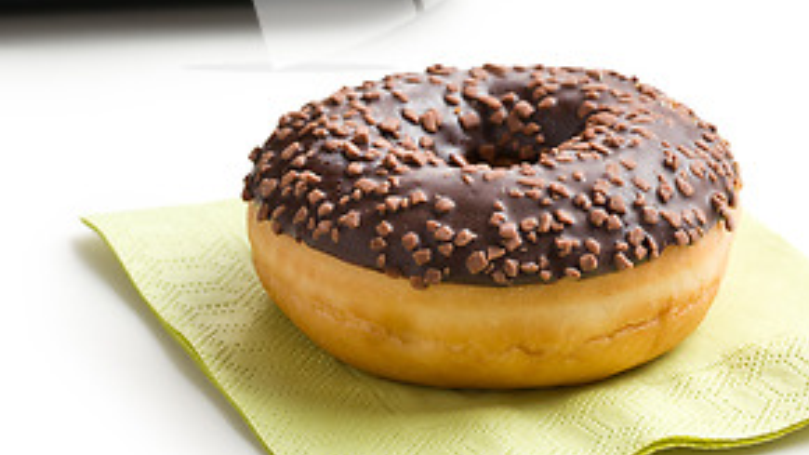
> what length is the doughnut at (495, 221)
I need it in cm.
approximately 8.9 centimetres
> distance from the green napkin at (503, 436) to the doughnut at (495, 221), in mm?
approximately 39 millimetres
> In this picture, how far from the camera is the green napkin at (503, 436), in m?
approximately 0.545 metres
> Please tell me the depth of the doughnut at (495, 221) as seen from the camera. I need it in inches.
approximately 22.0 inches
